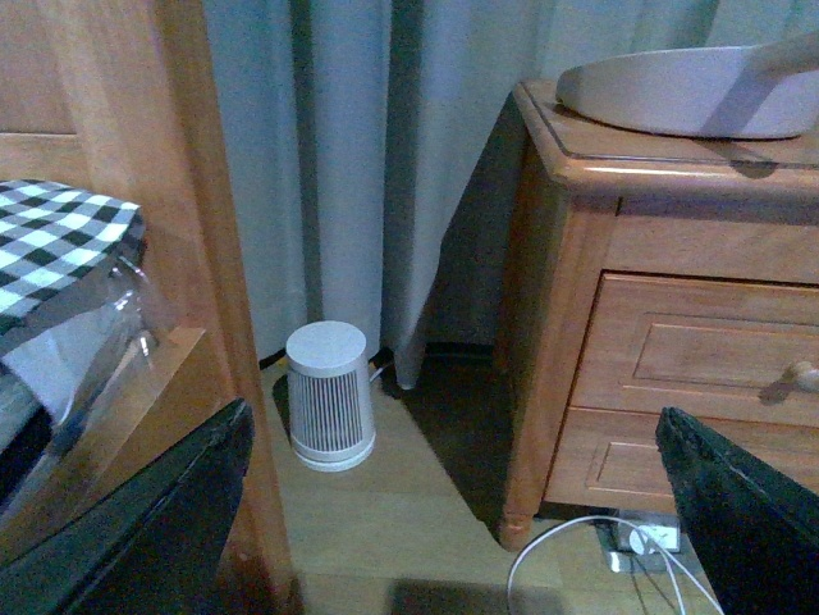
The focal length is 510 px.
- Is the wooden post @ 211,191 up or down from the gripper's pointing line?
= down
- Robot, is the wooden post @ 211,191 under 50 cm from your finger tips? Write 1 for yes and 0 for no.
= 1
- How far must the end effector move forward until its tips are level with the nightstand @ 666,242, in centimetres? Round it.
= 29
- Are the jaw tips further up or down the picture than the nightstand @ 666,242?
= down
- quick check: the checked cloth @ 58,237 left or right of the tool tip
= left
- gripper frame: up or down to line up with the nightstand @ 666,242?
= down
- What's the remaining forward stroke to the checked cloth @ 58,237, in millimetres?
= 166
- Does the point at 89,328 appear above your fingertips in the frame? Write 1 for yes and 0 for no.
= 1
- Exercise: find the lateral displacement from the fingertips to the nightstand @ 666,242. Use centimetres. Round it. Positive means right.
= +19
